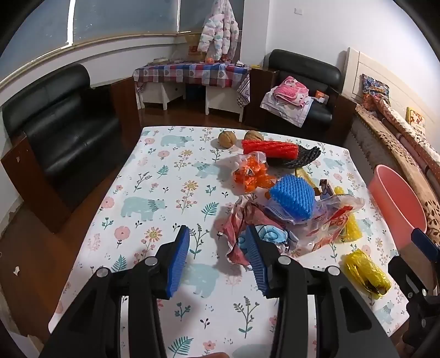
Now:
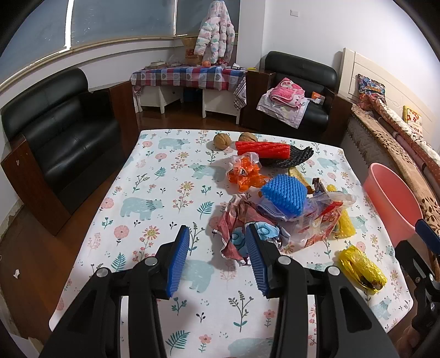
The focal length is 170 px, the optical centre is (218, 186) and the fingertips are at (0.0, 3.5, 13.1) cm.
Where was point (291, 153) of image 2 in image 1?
[298, 153]
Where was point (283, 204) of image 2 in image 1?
[292, 207]
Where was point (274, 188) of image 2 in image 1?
[283, 190]
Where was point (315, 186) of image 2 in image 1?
[322, 188]
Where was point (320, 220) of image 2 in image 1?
[328, 224]
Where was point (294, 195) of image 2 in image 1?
[304, 197]
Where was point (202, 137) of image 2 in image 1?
[207, 135]
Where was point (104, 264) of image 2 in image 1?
[104, 266]
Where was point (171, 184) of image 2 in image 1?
[174, 183]
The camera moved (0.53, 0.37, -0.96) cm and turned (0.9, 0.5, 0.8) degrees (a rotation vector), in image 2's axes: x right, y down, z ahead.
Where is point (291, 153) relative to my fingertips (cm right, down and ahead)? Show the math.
In image 1: (298, 153)
Lens distortion: small
With the camera's turn undone = (298, 153) rotated by (-0.9, -0.5, -0.8) degrees = (296, 155)
Disparity in x = 296 - 291 = 5 px, too small to triangulate
Estimated depth: about 28.3 cm
Right of the camera: about 13.2 cm
Down from the camera: about -6.0 cm
From the fingertips = (right, down, depth) - fingertips = (13.2, -6.0, 28.3) - (0.0, 3.5, 13.1) = (13.2, -9.5, 15.2) cm
Between the fingers? no
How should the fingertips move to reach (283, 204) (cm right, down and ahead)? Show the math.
In image 1: (292, 207)
Lens distortion: small
With the camera's turn undone = (292, 207) rotated by (-0.9, -0.5, -0.8) degrees = (291, 209)
Disparity in x = 291 - 283 = 8 px, too small to triangulate
Estimated depth: about 17.2 cm
Right of the camera: about 6.9 cm
Down from the camera: about 1.9 cm
From the fingertips = (right, down, depth) - fingertips = (6.9, 1.9, 17.2) - (0.0, 3.5, 13.1) = (6.9, -1.6, 4.1) cm
Between the fingers? no
